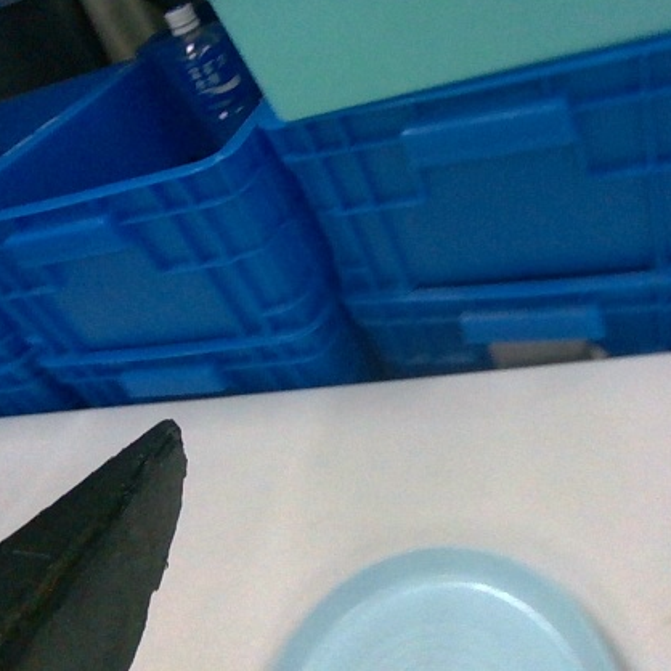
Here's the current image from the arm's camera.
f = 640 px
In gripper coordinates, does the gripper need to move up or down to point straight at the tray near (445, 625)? down
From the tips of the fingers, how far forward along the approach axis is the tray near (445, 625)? roughly 13.1 centimetres
